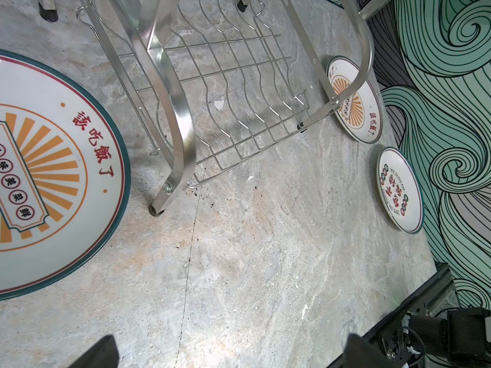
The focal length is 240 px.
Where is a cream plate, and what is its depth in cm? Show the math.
Location: (15, 174)
Endpoints: (15, 54), (15, 295)
Size in the image = 295 − 54 = 241 px
Physical size ≈ 20.0 cm
Depth = focal length × physical size / size in the image = 240 × 20.0 / 241 = 19.9 cm
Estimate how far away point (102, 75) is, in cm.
27.3
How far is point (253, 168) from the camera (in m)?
0.359
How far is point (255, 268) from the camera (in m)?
0.323
